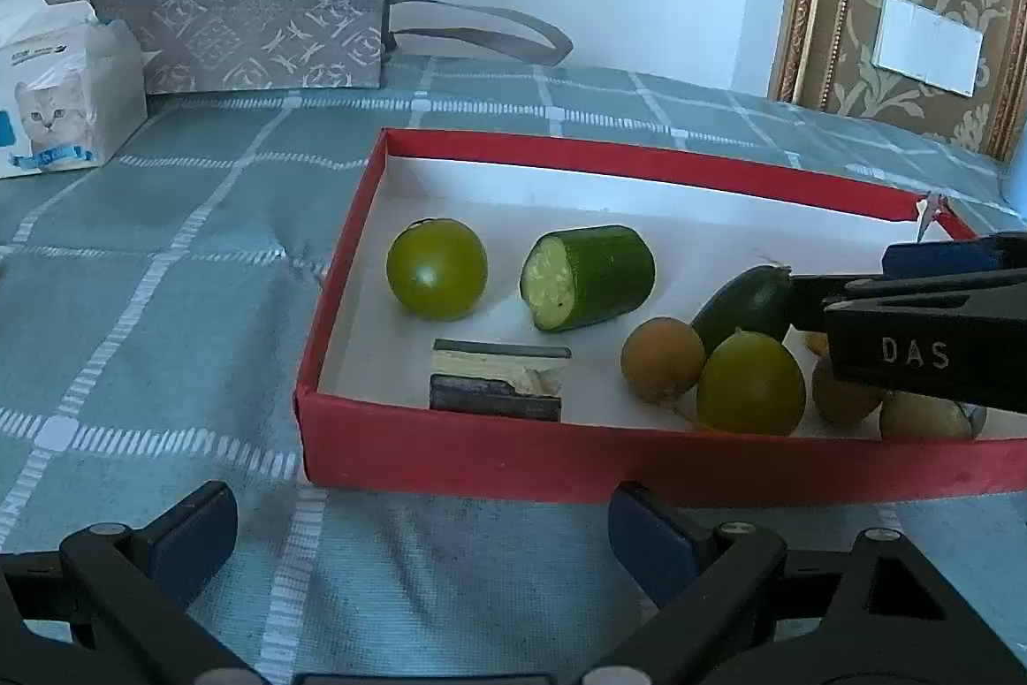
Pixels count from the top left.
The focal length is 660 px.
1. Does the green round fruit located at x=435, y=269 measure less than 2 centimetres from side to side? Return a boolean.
False
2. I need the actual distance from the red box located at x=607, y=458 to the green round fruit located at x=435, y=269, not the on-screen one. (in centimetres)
Roughly 9.2 centimetres in a straight line.
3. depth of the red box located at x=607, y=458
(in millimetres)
158 millimetres from the camera.
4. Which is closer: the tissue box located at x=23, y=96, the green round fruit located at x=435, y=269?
The green round fruit, I think.
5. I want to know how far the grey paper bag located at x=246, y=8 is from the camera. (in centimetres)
Approximately 41.6 centimetres.
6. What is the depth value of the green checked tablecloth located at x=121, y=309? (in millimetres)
Around 236 millimetres.
